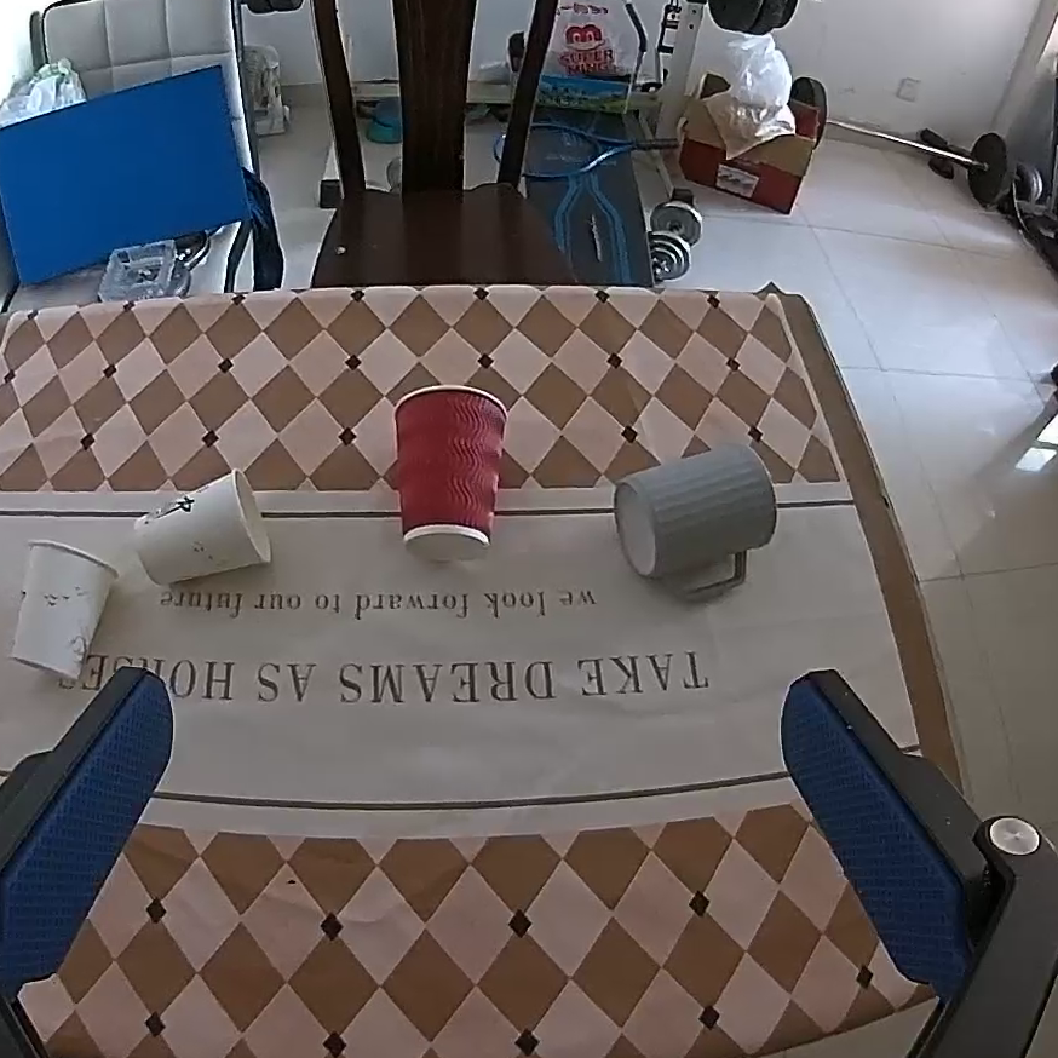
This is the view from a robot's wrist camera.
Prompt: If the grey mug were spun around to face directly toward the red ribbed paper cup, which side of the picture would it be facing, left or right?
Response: left

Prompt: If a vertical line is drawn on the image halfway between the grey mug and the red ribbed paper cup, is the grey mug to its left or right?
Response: right

